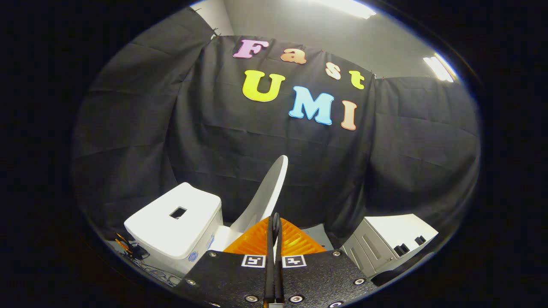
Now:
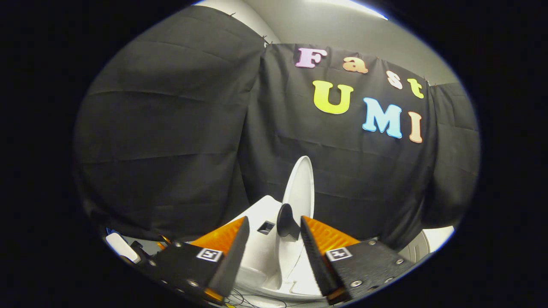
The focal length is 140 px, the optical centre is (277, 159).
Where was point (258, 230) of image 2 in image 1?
[171, 215]
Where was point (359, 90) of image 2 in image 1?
[291, 79]
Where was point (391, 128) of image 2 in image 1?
[321, 115]
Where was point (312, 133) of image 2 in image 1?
[236, 120]
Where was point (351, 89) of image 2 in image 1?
[283, 78]
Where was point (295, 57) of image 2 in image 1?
[235, 48]
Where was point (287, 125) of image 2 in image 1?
[212, 114]
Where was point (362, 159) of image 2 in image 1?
[288, 145]
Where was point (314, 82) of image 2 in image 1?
[246, 71]
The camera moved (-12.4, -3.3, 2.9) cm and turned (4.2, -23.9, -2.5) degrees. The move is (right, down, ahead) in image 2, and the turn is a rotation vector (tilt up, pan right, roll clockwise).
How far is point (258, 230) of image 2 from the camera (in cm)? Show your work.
In image 1: (171, 215)
Lens distortion: too large to triangulate
Depth by eye ≈ 32.5 cm
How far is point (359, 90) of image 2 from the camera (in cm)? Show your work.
In image 1: (291, 79)
Lens distortion: too large to triangulate
Depth by eye ≈ 89.2 cm
